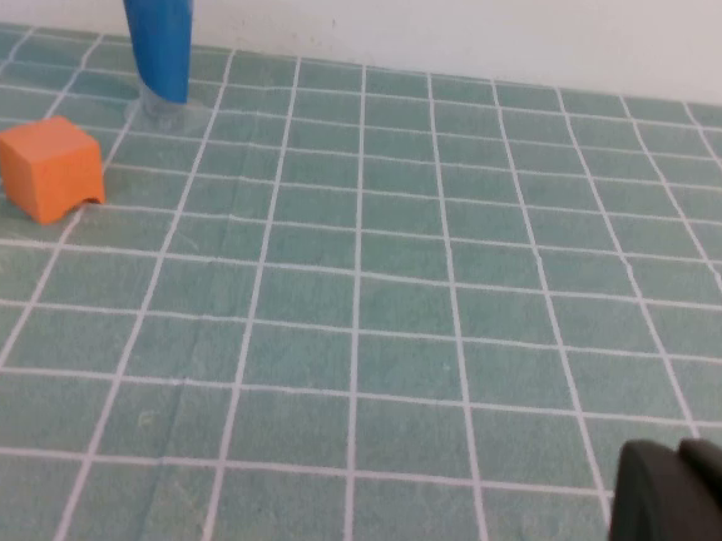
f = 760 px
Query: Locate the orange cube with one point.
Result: (50, 165)
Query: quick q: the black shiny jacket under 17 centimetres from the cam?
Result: Not found.
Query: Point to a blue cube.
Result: No blue cube in view.
